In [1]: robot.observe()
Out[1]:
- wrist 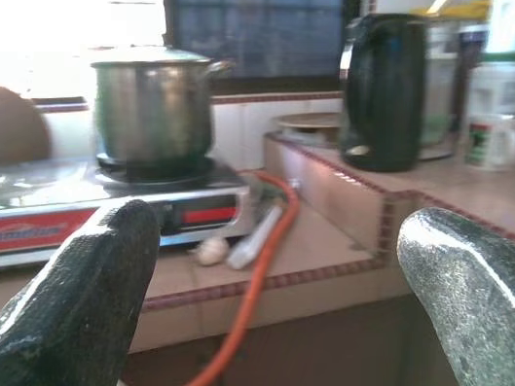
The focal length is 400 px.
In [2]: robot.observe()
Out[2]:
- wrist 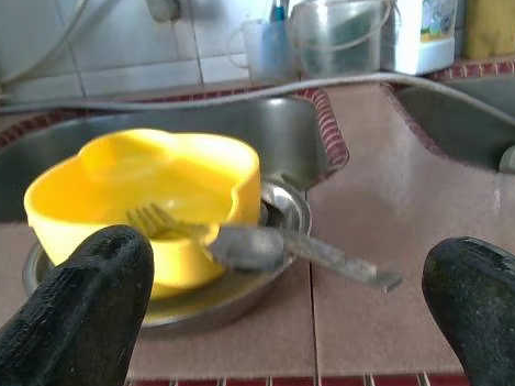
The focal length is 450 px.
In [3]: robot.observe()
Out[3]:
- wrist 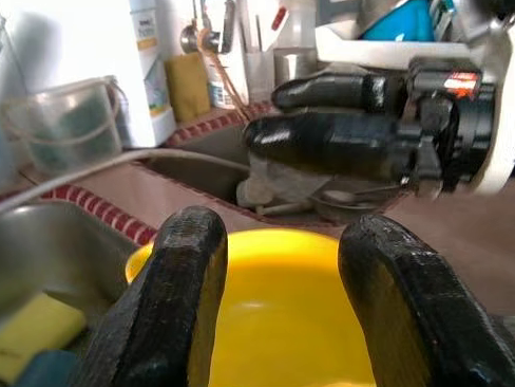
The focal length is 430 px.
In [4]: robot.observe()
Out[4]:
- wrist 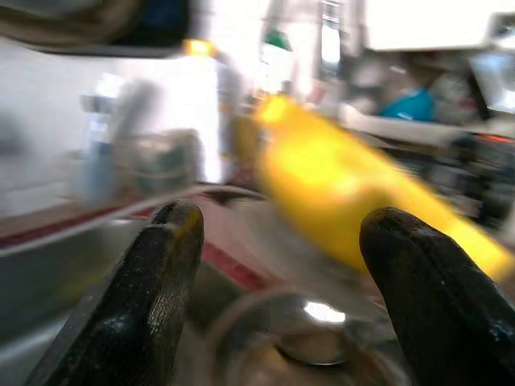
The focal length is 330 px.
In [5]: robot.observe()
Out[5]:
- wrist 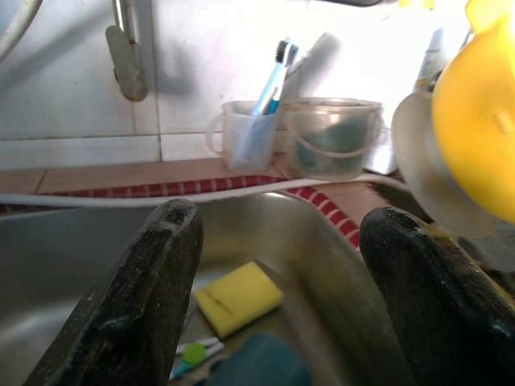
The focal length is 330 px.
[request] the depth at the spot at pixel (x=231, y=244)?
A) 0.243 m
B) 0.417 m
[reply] B) 0.417 m
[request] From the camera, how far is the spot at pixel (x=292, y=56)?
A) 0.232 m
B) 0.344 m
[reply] B) 0.344 m
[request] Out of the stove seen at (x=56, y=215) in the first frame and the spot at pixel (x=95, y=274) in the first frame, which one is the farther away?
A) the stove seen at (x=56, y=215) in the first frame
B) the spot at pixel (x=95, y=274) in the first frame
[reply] A) the stove seen at (x=56, y=215) in the first frame
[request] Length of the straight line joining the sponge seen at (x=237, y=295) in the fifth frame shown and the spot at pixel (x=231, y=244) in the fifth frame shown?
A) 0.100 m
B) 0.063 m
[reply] B) 0.063 m
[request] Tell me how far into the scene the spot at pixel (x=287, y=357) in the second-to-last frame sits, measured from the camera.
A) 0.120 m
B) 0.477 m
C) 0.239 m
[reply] C) 0.239 m
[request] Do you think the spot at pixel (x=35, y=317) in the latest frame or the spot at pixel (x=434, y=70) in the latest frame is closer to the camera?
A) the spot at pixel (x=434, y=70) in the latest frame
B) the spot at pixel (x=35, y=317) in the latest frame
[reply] B) the spot at pixel (x=35, y=317) in the latest frame
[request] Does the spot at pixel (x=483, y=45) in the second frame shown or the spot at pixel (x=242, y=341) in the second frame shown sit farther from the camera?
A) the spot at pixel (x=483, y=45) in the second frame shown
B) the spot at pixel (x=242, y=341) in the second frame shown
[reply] A) the spot at pixel (x=483, y=45) in the second frame shown
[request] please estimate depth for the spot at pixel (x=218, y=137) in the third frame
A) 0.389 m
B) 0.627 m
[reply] B) 0.627 m
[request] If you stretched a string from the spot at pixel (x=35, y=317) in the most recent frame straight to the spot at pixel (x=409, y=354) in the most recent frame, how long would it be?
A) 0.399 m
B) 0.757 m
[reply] A) 0.399 m
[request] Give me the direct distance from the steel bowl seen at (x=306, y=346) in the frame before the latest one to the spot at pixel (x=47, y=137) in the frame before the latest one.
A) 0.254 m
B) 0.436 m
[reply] B) 0.436 m
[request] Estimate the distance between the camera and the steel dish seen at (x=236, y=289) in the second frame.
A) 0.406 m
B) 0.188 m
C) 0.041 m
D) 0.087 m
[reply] B) 0.188 m
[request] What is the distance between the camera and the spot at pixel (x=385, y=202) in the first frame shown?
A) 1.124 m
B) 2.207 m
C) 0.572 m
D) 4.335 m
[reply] C) 0.572 m
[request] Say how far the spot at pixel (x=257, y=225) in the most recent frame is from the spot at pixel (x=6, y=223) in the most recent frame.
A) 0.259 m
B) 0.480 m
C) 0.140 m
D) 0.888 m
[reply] A) 0.259 m
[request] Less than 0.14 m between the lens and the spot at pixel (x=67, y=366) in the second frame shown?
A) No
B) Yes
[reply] B) Yes
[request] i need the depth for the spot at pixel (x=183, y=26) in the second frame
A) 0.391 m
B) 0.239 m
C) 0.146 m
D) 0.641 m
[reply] D) 0.641 m
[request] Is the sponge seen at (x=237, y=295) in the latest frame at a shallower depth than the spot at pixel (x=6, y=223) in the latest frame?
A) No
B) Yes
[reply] A) No
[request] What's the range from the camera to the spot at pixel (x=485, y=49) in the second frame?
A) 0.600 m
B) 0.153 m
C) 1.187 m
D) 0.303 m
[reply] A) 0.600 m
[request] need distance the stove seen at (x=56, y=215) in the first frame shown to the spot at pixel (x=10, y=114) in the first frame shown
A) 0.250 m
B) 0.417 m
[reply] B) 0.417 m
